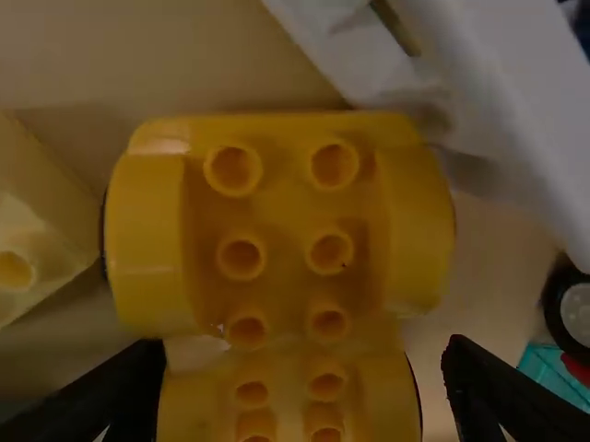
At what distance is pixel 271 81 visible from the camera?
7.6 cm

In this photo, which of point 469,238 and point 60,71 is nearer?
point 60,71

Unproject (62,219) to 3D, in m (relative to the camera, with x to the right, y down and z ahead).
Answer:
(-0.046, -0.001, 0.069)

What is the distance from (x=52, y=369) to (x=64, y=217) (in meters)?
0.051

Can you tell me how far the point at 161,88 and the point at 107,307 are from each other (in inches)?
2.17

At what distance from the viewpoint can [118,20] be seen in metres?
0.069

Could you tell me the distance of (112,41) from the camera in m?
0.070

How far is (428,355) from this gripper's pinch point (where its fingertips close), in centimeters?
4.1

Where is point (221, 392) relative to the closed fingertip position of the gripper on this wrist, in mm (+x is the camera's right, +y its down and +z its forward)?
(-17, 0, -21)

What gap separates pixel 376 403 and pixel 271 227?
42 millimetres

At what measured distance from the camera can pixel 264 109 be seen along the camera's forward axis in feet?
0.256

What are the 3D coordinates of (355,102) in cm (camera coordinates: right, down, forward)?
(1.1, -2.6, 7.6)

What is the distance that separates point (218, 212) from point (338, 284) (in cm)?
2.6

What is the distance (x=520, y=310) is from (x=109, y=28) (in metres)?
0.127

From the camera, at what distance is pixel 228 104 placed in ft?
0.252

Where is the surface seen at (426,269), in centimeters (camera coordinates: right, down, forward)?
(2.2, 0.8, 6.4)

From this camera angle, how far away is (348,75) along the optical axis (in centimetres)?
7.0

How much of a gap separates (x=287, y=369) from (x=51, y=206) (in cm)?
5.6

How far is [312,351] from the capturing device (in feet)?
0.244

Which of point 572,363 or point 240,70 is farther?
point 572,363

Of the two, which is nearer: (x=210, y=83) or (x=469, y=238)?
(x=210, y=83)

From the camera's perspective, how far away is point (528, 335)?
11.2cm

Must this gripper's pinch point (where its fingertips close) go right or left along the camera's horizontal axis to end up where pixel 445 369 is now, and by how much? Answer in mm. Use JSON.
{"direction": "right", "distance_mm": 37}

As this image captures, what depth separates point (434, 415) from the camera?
0.391 feet
